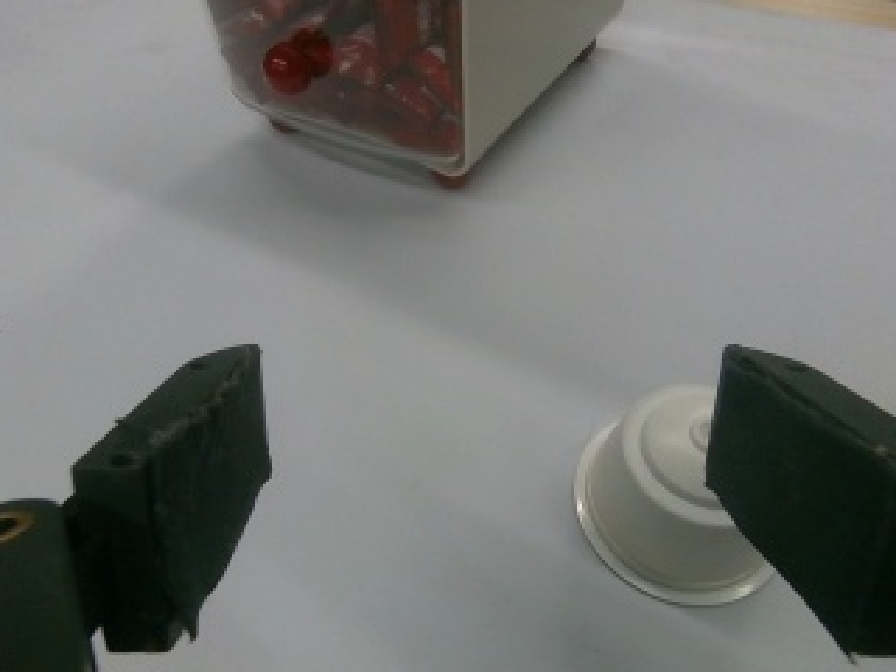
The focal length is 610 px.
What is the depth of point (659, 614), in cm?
14.7
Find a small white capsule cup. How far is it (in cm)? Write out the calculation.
Pixel: (665, 511)
Endpoints: (630, 407), (695, 607)
Size in pixels = √((695 - 630)² + (607 - 407)²) = 210 px
Physical size ≈ 5.1 cm
Distance = focal length × physical size / size in pixels = 610 × 5.1 / 210 = 14.8 cm
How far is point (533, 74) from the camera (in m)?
0.243
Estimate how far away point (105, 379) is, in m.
0.203
